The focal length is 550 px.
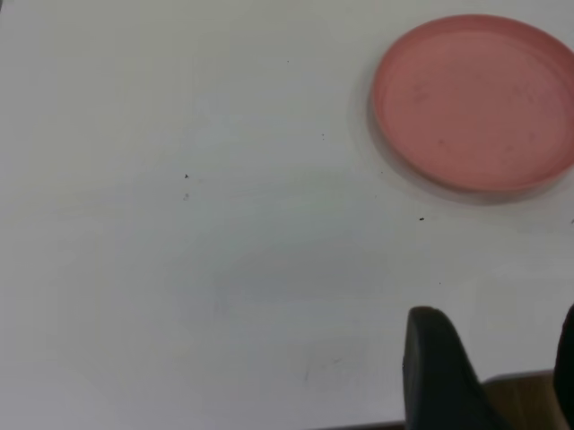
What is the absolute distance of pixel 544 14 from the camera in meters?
0.560

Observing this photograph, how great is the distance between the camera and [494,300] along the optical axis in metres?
0.433

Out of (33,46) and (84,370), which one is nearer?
(84,370)

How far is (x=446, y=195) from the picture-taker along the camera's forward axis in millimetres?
476

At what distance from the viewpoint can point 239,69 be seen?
552mm

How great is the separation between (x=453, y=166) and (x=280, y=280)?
0.184 m

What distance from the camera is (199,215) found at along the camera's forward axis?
481 mm

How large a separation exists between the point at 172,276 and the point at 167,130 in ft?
0.492

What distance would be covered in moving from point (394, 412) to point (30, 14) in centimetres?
54.8

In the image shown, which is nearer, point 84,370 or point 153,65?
point 84,370

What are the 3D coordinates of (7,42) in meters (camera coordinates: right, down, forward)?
(-0.301, -0.189, 0.584)

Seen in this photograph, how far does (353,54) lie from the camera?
0.552 meters

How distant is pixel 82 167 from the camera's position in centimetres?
50.9

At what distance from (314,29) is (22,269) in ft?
1.184

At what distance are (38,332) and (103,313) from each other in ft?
0.171

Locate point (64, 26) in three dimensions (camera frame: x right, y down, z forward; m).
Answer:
(-0.243, -0.208, 0.590)

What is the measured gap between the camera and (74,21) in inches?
23.32

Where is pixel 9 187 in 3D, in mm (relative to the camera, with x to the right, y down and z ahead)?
(-257, -31, 503)

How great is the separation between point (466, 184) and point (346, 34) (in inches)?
8.11

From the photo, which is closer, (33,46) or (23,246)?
(23,246)

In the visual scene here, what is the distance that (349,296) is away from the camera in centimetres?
44.1
